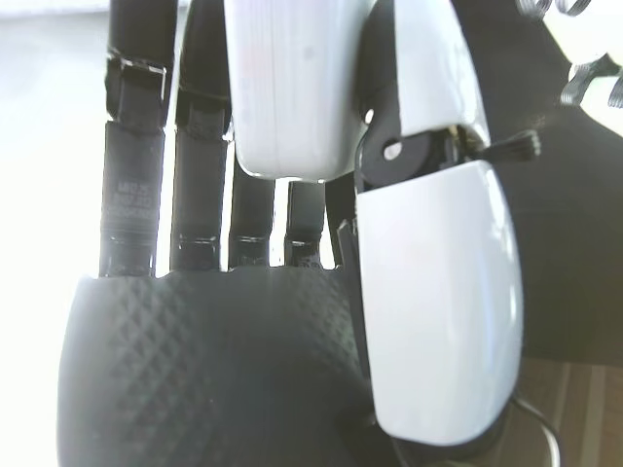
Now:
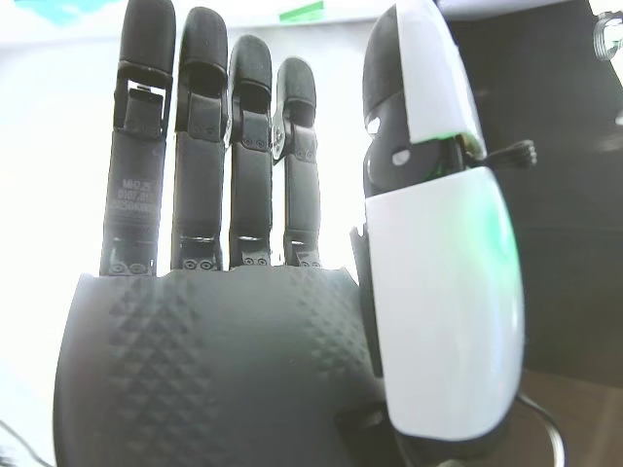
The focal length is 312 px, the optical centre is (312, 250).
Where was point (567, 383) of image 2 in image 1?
[528, 364]
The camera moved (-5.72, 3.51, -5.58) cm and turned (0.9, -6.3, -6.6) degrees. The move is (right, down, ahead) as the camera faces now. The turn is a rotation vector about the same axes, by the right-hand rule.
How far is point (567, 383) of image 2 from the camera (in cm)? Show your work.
Match in image 1: (528, 364)
Lens distortion: too large to triangulate
Depth by eye ≈ 85.0 cm
